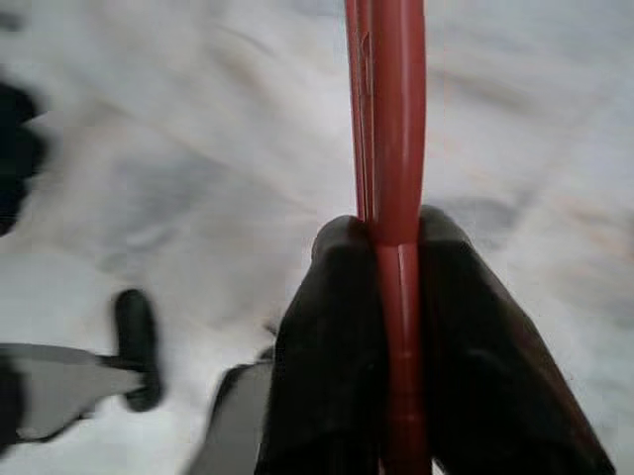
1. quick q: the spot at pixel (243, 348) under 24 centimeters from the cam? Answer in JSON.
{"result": false}
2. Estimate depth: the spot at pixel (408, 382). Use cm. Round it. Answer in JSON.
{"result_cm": 7}
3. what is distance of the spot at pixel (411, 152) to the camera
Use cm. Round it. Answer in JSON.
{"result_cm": 7}
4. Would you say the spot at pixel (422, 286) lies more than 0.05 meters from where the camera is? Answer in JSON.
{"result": true}
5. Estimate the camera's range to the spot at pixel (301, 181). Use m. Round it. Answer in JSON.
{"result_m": 0.62}
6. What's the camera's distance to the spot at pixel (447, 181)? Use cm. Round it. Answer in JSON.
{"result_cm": 63}
